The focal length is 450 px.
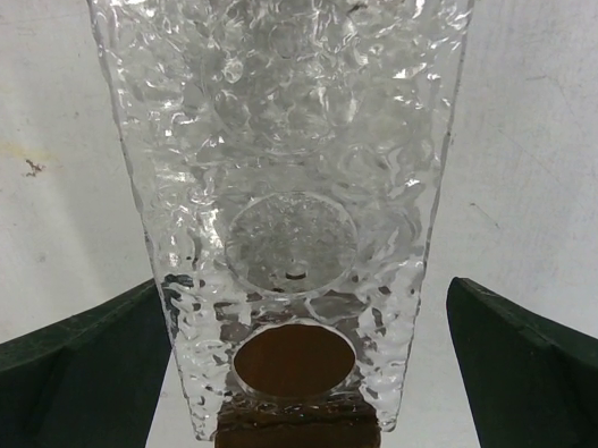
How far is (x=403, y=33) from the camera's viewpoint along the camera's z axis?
93mm

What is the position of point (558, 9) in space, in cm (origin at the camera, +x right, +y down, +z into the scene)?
(9.2, -7.6, 15.4)

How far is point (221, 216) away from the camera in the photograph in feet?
0.372

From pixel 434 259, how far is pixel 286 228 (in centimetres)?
12.1

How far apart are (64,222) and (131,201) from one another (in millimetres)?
33

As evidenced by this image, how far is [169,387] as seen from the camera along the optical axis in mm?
262

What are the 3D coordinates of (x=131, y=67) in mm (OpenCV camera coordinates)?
(-35, -33, 96)

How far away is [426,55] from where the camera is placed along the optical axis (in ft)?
0.313

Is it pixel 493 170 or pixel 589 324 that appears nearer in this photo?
pixel 493 170

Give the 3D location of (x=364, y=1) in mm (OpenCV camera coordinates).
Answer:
(13, -45, 89)

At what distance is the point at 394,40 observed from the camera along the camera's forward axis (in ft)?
0.307

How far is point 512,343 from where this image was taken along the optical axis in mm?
97

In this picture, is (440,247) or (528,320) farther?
(440,247)

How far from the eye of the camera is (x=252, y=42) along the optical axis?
9.3 centimetres

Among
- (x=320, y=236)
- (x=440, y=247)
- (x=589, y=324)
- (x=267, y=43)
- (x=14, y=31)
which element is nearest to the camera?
(x=267, y=43)

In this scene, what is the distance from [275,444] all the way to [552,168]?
159mm

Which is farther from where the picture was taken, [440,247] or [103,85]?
[440,247]

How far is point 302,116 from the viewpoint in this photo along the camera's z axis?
0.101m

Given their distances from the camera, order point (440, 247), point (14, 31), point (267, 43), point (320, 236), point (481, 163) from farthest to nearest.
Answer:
point (440, 247)
point (481, 163)
point (14, 31)
point (320, 236)
point (267, 43)

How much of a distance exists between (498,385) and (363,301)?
0.138ft

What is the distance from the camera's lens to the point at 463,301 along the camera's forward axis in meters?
0.129

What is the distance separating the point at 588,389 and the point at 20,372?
91mm

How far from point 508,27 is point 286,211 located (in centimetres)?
11.3
